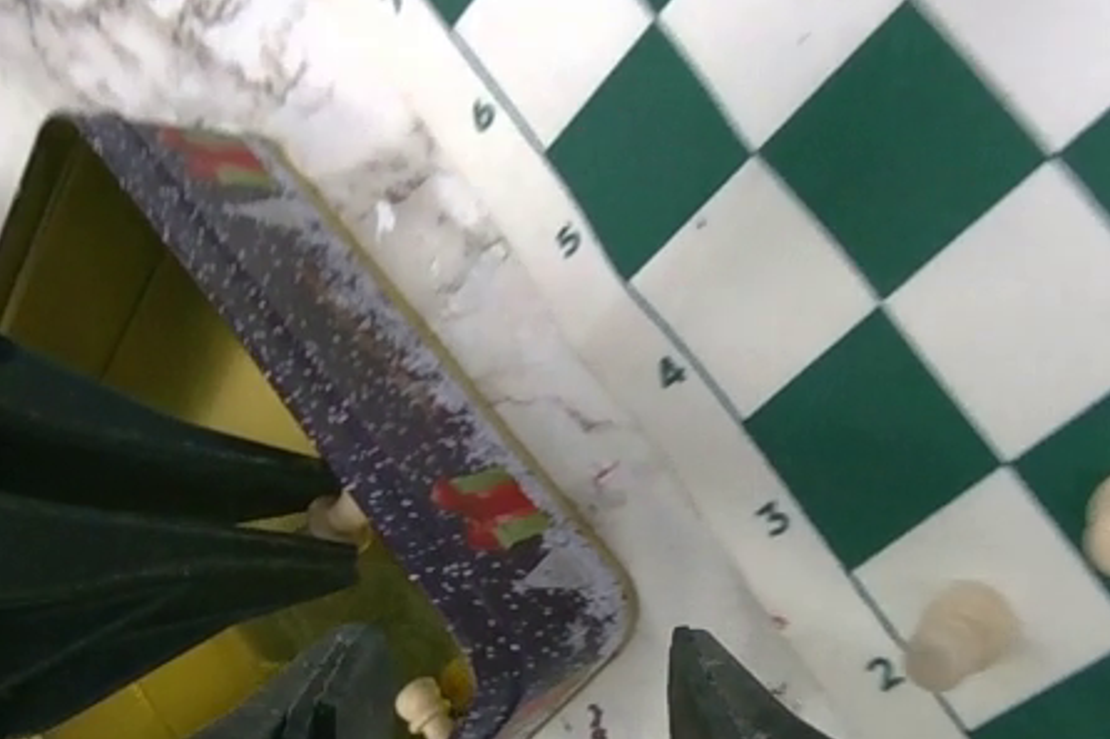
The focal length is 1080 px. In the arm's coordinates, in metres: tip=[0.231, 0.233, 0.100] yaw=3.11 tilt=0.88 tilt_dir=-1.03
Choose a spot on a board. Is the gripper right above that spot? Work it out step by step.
Board: at (979, 192)
Spot straight below the gripper: (771, 544)
Error right in the picture: about 0.038 m
Error up in the picture: about 0.066 m
Picture right, in the arm's axes = (cos(yaw), sin(yaw)) = (cos(3.11), sin(3.11)) = (-1.000, 0.032)
Picture up, in the arm's axes = (-sin(yaw), cos(yaw)) = (-0.032, -1.000)
Move = error right * picture right + error up * picture up = 0.038 * (-1.000, 0.032) + 0.066 * (-0.032, -1.000) = (-0.040, -0.065) m
Target = tip + move = (0.231, 0.233) + (-0.040, -0.065) = (0.191, 0.168) m
Length of the move = sqrt((-0.040)^2 + (-0.065)^2) = 0.076 m
Lined up (within 0.02 m)? 0.076 >= 0.02, so no
